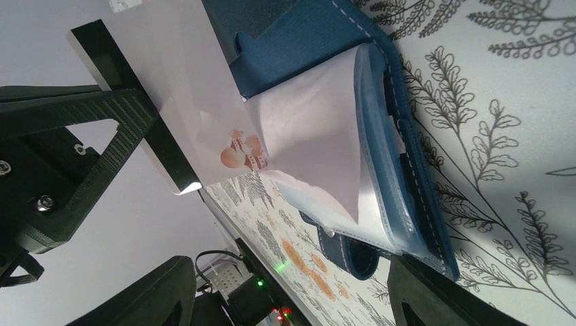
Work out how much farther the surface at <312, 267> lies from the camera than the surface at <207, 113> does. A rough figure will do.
~0.12 meters
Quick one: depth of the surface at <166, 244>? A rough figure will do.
~0.70 meters
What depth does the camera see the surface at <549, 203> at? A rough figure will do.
~0.07 meters
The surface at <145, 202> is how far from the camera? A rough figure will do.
~0.62 meters
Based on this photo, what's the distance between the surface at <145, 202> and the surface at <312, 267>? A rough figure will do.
~0.50 meters
